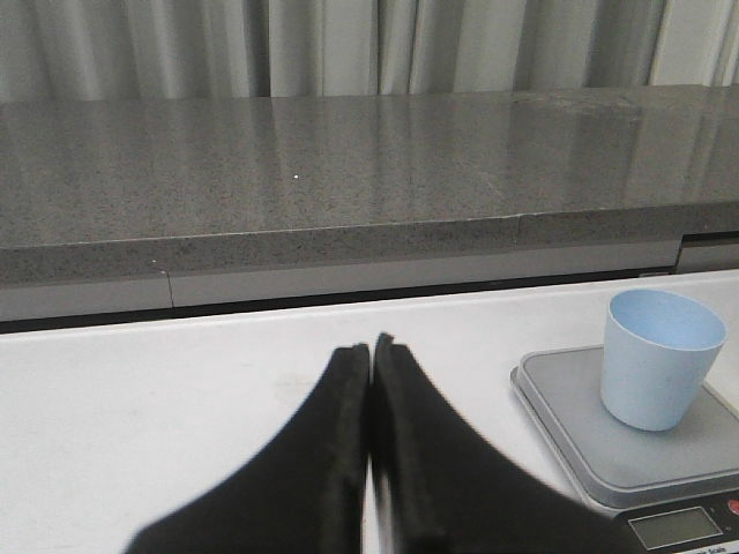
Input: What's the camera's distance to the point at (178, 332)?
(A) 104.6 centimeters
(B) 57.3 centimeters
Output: (B) 57.3 centimeters
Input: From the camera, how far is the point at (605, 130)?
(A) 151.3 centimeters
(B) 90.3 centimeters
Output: (B) 90.3 centimeters
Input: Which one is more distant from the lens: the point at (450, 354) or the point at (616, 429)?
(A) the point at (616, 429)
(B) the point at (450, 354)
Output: (B) the point at (450, 354)
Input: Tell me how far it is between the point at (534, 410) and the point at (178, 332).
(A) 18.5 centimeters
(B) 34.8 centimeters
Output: (B) 34.8 centimeters
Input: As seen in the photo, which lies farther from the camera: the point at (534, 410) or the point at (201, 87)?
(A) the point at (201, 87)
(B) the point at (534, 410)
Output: (A) the point at (201, 87)
